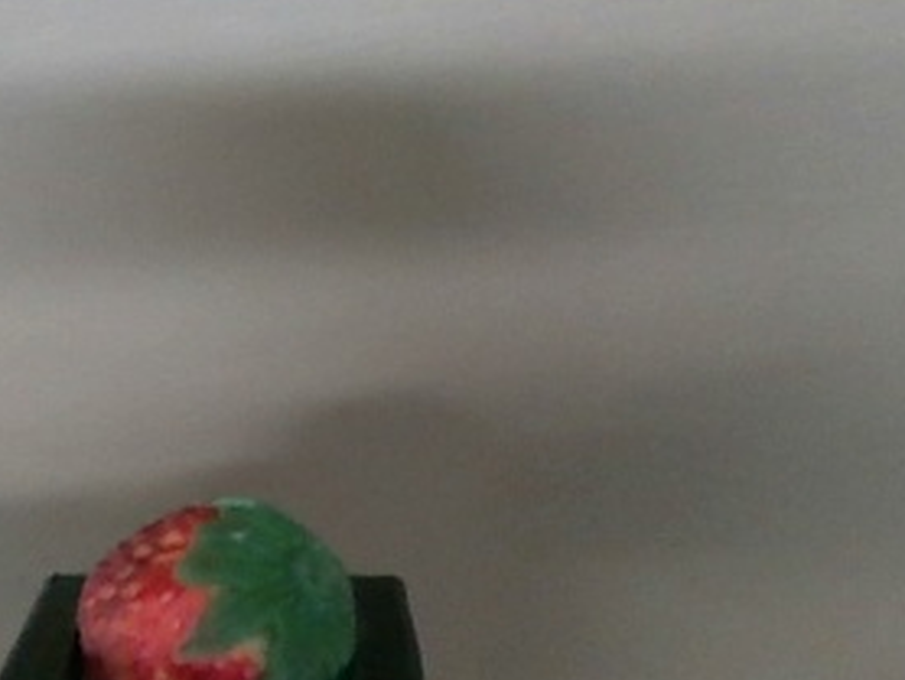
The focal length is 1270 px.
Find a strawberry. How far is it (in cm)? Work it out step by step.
Pixel: (219, 613)
Opposite edges: (85, 678), (352, 634)
Size in pixels = √((352 - 85)² + (678 - 634)²) = 271 px
Actual size ≈ 3.0 cm
Depth = focal length · actual size / size in pixels = 1270 · 3.0 / 271 = 14.1 cm
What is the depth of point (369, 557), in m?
0.210
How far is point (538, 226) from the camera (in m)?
0.202
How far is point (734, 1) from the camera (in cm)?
19.7
